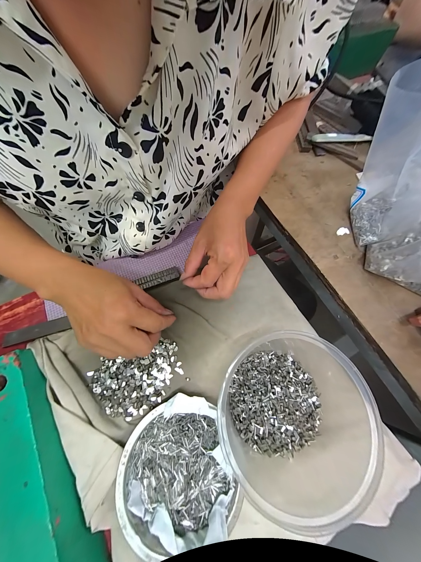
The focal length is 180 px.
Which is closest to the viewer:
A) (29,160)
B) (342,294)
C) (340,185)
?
(29,160)

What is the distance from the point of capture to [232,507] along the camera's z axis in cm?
17.3

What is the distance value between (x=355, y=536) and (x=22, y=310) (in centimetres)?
57.1

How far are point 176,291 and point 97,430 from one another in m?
0.17

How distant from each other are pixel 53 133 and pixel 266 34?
0.19 m

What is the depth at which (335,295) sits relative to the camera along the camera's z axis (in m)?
0.25

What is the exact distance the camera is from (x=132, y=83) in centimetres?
13.7

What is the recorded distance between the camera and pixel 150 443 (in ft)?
0.64

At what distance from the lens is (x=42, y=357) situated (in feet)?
0.66

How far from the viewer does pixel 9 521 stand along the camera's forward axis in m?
0.14

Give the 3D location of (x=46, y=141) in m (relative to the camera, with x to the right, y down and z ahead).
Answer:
(-0.136, -0.115, 0.151)

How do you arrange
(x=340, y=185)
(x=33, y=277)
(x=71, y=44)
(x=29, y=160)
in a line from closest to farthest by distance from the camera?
(x=71, y=44) → (x=29, y=160) → (x=33, y=277) → (x=340, y=185)

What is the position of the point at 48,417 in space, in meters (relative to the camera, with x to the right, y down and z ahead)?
(-0.162, 0.136, 0.182)

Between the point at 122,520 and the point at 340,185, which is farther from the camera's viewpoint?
the point at 340,185

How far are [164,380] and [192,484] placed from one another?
10.1 centimetres

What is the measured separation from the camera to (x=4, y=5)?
0.09 metres

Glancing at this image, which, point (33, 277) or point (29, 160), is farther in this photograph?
point (33, 277)

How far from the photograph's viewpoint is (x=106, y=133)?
6.04 inches

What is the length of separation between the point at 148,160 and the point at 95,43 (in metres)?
0.07

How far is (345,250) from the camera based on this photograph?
0.27 m

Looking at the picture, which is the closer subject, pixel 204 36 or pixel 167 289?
pixel 204 36

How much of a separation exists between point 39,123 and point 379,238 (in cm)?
39.0

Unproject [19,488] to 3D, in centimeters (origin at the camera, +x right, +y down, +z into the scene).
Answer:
(-15.6, 17.0, 14.8)
